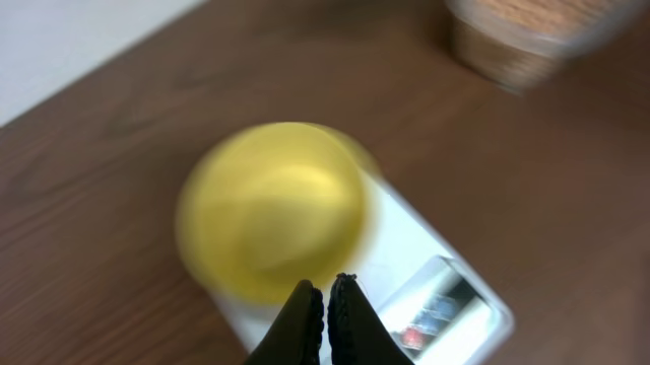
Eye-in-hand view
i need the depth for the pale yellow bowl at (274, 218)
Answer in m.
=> About 0.239 meters from the camera.
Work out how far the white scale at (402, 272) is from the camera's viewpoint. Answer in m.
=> It's 0.235 meters away.
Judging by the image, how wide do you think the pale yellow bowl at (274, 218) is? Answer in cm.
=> roughly 11.4 centimeters
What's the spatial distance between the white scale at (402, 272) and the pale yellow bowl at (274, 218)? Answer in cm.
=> It's about 9.9 centimeters.
